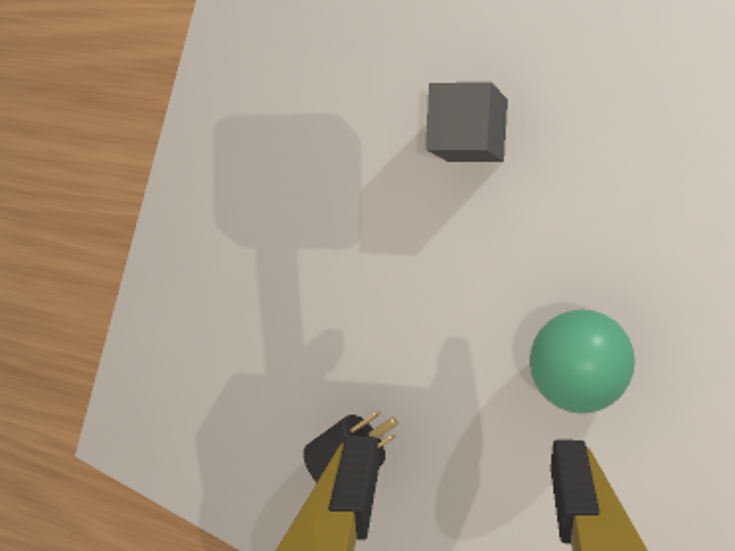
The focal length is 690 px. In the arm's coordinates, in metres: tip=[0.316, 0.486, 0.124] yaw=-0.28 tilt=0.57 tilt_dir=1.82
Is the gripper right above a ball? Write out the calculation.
Ball: at (581, 360)
Going straight down, the gripper lands at: (553, 391)
Error right in the picture ~ 0.012 m
Error up in the picture ~ 0.013 m
Picture right, in the arm's axes = (cos(yaw), sin(yaw)) = (cos(-0.28), sin(-0.28)) = (0.961, -0.276)
Picture up, in the arm's axes = (-sin(yaw), cos(yaw)) = (0.276, 0.961)
Move = error right * picture right + error up * picture up = 0.012 * (0.961, -0.276) + 0.013 * (0.276, 0.961) = (0.015, 0.009) m
Goal = tip + move = (0.316, 0.486) + (0.015, 0.009) = (0.331, 0.495) m
Length of the move = sqrt(0.015**2 + 0.009**2) = 0.017 m
Lined up (within 0.02 m)? 0.017 < 0.02, so yes
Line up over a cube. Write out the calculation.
Cube: at (467, 121)
Going straight down, the gripper lands at: (553, 391)
Error right in the picture ~ -0.041 m
Error up in the picture ~ 0.109 m
Picture right, in the arm's axes = (cos(yaw), sin(yaw)) = (cos(-0.28), sin(-0.28)) = (0.961, -0.276)
Picture up, in the arm's axes = (-sin(yaw), cos(yaw)) = (0.276, 0.961)
Move = error right * picture right + error up * picture up = -0.041 * (0.961, -0.276) + 0.109 * (0.276, 0.961) = (-0.009, 0.116) m
Goal = tip + move = (0.316, 0.486) + (-0.009, 0.116) = (0.307, 0.602) m
Length of the move = sqrt((-0.009)**2 + 0.116**2) = 0.116 m
Lined up already (within 0.02 m)? 0.116 >= 0.02, so no
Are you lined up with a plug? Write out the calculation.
Plug: at (336, 435)
Going straight down, the gripper lands at: (553, 391)
Error right in the picture ~ -0.102 m
Error up in the picture ~ -0.028 m
Picture right, in the arm's axes = (cos(yaw), sin(yaw)) = (cos(-0.28), sin(-0.28)) = (0.961, -0.276)
Picture up, in the arm's axes = (-sin(yaw), cos(yaw)) = (0.276, 0.961)
Move = error right * picture right + error up * picture up = -0.102 * (0.961, -0.276) + (-0.028) * (0.276, 0.961) = (-0.106, 0.001) m
Goal = tip + move = (0.316, 0.486) + (-0.106, 0.001) = (0.210, 0.487) m
Length of the move = sqrt((-0.106)**2 + 0.001**2) = 0.106 m
Lined up (within 0.02 m)? 0.106 >= 0.02, so no
